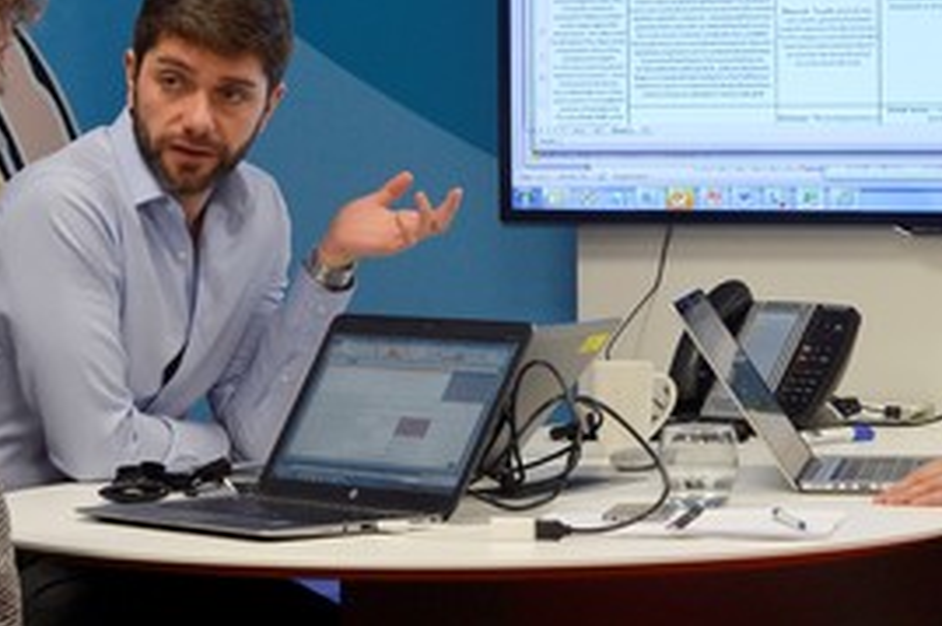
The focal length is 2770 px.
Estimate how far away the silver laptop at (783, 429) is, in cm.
354.7
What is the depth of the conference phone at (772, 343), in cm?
419.9
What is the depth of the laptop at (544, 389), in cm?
344.2
